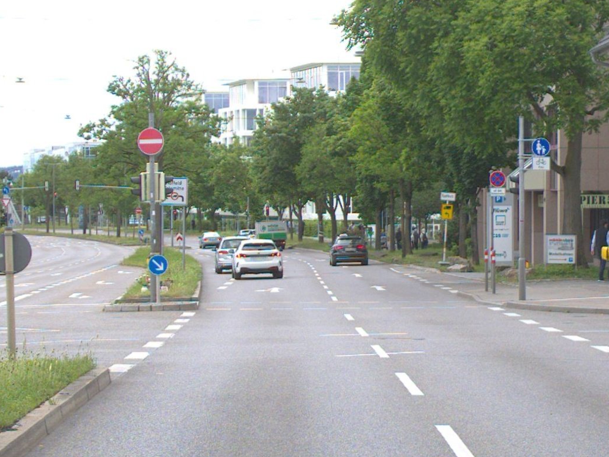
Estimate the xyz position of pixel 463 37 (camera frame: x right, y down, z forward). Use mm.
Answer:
(4800, -5699, 60753)

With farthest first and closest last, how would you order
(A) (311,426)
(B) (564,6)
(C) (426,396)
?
(B) (564,6)
(C) (426,396)
(A) (311,426)

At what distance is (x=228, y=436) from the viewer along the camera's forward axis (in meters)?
15.1

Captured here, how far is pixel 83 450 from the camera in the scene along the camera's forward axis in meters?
14.1

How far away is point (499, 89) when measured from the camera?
58.6 metres

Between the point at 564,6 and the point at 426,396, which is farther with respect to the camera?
the point at 564,6

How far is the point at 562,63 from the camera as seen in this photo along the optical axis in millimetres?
60952

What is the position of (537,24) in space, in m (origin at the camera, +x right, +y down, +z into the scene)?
(6.67, -5.78, 57.64)

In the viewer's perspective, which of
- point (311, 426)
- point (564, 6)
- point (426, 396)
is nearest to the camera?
point (311, 426)

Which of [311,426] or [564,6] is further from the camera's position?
[564,6]

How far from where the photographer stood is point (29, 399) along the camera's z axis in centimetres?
1571

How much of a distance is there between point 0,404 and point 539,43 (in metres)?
45.2

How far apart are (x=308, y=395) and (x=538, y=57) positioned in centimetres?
4044

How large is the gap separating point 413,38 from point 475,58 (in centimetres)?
292

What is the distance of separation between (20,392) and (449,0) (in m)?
46.0

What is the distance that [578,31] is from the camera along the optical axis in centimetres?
5790

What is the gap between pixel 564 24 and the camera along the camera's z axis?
5788 cm

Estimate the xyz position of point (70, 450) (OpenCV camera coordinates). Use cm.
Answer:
(-163, 154, 1403)

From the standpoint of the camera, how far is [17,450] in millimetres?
12726

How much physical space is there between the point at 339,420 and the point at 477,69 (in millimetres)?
44717

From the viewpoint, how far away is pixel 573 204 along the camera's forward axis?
257 ft

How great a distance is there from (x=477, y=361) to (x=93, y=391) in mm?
8462
